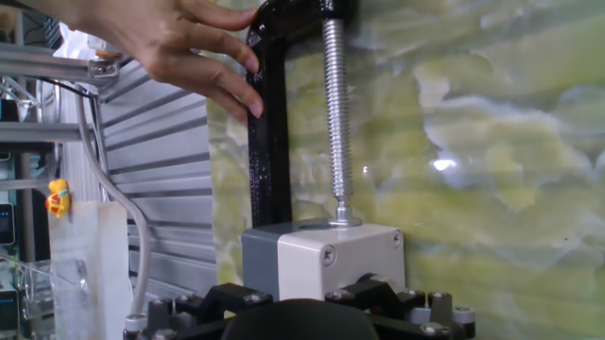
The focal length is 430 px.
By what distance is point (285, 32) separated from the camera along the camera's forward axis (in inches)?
12.81

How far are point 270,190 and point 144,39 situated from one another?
0.152 m

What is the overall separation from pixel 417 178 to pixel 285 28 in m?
0.152

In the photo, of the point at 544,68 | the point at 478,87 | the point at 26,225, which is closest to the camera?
the point at 544,68

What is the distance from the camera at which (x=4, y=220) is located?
80.41 inches

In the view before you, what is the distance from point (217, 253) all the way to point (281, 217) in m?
0.138

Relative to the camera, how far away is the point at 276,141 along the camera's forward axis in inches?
13.95

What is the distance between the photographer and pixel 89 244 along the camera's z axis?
1.021m

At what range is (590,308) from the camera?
200 mm

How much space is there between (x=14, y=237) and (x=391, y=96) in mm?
2376

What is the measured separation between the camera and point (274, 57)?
355 mm

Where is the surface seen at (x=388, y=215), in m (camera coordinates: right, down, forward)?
(0.055, 0.033, 0.286)

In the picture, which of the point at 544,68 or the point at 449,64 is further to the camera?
the point at 449,64

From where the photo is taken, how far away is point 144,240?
0.566 metres

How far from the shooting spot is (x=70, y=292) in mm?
1181

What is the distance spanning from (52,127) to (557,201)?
0.789 m

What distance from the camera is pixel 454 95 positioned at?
9.75 inches

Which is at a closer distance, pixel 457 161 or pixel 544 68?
pixel 544 68

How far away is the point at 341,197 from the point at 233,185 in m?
0.180

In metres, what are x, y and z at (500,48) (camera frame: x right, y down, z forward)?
(0.103, -0.062, 0.227)

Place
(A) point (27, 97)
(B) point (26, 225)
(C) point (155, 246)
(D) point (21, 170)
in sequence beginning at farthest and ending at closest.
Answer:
(B) point (26, 225) → (D) point (21, 170) → (A) point (27, 97) → (C) point (155, 246)

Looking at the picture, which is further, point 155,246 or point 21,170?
point 21,170

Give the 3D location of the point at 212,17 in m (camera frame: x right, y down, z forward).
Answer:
(-0.076, -0.122, 0.350)
